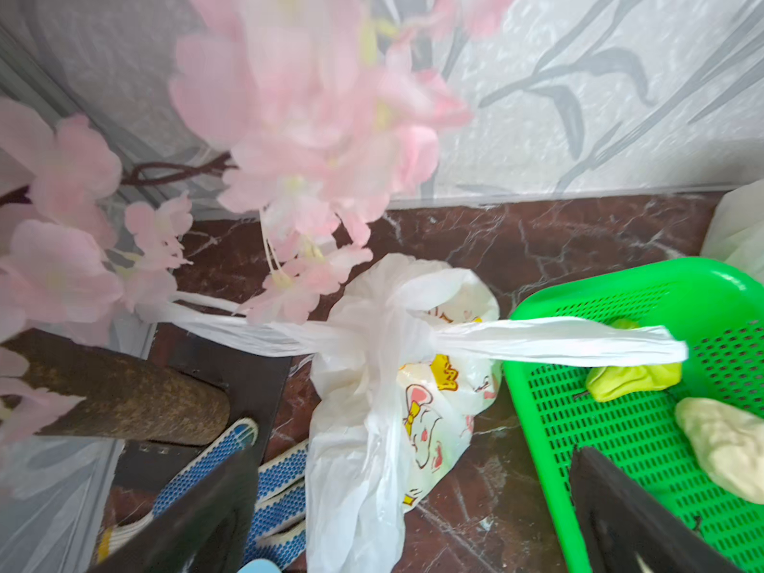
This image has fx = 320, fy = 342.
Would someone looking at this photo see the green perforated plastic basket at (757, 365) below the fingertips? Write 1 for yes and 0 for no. 0.
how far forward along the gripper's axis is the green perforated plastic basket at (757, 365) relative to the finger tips 7.1 in along the approach axis.
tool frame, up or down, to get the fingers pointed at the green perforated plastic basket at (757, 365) It's down.
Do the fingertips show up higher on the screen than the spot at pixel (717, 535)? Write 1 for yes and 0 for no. 1.
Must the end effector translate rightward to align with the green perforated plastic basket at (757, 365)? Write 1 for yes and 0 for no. 1
